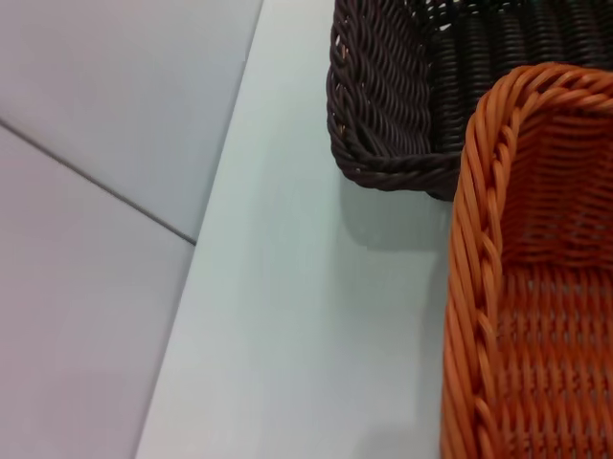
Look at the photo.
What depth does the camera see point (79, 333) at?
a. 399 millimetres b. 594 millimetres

a.

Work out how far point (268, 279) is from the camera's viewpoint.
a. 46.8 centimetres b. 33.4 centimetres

a.

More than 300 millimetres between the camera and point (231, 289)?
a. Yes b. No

a.

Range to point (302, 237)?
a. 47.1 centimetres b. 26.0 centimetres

a.

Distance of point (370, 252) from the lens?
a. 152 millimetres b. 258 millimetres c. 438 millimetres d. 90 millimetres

c.

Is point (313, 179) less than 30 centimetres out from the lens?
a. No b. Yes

a.

